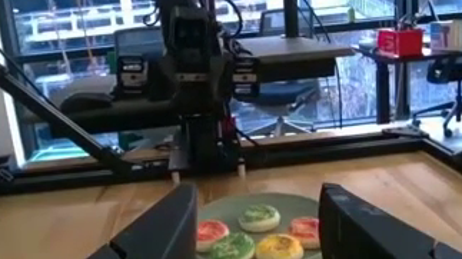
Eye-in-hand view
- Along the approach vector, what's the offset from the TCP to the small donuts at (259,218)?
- approximately 37.5 cm
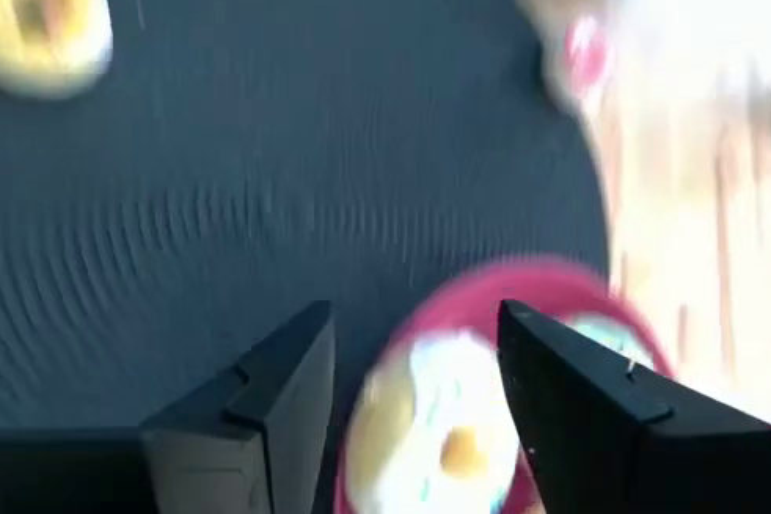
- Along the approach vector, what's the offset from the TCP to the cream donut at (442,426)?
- approximately 4.3 cm
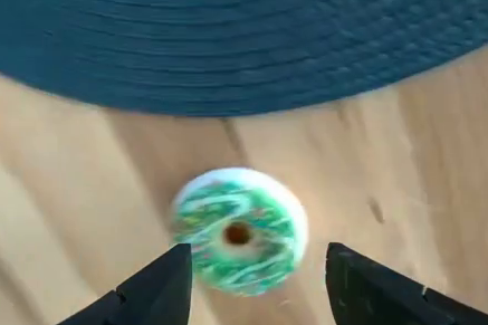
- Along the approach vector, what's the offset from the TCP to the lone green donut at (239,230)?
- approximately 2.6 cm
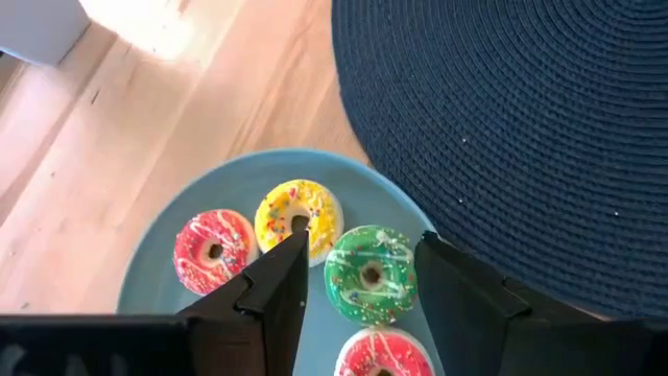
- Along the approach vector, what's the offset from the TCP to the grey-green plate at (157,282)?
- approximately 7.5 cm
